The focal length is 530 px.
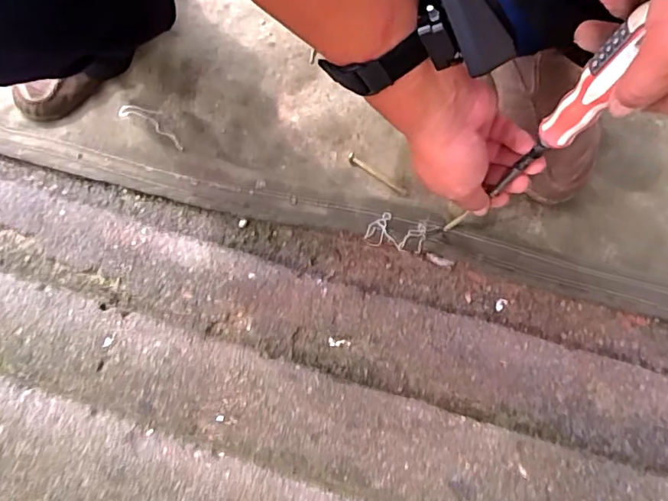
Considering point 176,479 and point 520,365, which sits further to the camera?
point 520,365

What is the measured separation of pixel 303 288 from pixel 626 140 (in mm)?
386

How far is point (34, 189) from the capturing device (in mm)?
528

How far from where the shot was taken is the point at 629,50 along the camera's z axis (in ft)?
1.003

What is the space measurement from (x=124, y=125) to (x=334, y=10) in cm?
36.4

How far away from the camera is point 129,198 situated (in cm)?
53.0

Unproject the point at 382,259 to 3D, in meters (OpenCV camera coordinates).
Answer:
(0.047, 0.009, 0.513)

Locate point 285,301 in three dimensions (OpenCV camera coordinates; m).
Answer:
(-0.044, 0.046, 0.473)

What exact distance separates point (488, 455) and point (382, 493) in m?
0.085

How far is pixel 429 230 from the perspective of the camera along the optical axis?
50.9 centimetres

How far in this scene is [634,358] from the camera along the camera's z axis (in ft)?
1.541

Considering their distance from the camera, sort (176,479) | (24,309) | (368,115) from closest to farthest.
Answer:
(176,479), (24,309), (368,115)

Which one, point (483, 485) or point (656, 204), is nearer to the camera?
point (483, 485)

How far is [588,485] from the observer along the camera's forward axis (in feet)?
1.275

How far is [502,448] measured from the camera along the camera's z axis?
1.314ft

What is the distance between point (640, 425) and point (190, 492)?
35.3 cm

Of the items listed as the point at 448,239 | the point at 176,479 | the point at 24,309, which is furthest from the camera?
the point at 448,239

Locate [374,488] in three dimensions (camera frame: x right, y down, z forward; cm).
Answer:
(3.0, 17.6, 38.9)

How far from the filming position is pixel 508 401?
1.429 ft

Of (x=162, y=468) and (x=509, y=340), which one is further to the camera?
(x=509, y=340)

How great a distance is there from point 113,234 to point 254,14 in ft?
1.002

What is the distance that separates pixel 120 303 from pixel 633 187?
52.0 centimetres

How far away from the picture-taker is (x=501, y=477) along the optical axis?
392 millimetres
